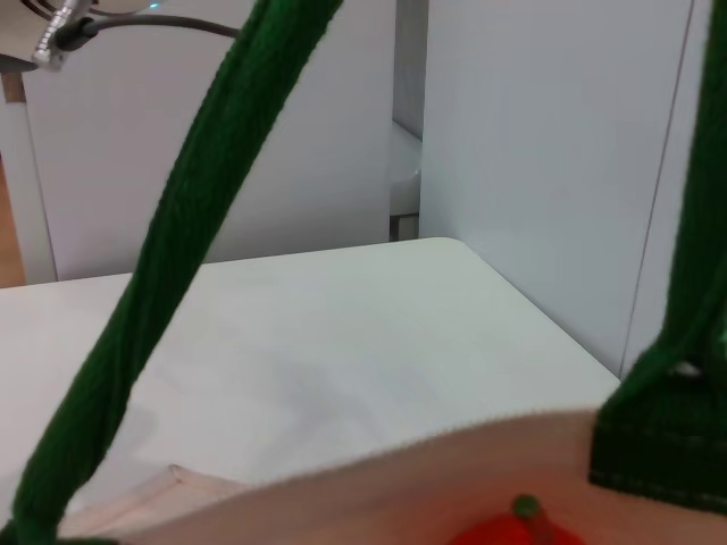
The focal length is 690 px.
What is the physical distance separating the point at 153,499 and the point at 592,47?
0.43m

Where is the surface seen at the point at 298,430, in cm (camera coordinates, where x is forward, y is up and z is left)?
(47.2, -10.7, 5.0)

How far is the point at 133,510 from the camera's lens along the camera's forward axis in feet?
1.34

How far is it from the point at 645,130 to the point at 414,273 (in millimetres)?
289

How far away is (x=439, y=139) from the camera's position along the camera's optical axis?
0.77m

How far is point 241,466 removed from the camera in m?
0.44

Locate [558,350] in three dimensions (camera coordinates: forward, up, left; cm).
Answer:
(56.2, -6.2, -15.2)

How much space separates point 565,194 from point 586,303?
3.55 inches

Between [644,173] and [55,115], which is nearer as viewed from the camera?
[644,173]

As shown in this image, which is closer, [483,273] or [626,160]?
[626,160]

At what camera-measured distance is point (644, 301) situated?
0.48 metres

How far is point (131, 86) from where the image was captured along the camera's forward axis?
0.68m

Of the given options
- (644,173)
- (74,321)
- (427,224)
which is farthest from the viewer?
(427,224)

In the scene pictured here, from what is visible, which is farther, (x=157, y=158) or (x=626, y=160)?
(x=157, y=158)

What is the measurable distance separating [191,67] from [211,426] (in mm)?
378

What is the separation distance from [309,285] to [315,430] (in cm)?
22.6

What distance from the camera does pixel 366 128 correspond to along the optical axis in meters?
0.77

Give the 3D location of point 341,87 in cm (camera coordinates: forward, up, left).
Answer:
(73.6, 19.9, 3.2)

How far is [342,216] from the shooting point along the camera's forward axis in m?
0.80

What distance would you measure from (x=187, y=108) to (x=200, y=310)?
215 mm

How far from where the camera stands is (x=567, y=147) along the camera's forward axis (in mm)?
550

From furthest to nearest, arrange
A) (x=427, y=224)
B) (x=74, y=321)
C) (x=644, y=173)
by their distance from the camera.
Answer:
(x=427, y=224), (x=74, y=321), (x=644, y=173)

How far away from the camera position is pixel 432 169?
0.80 metres
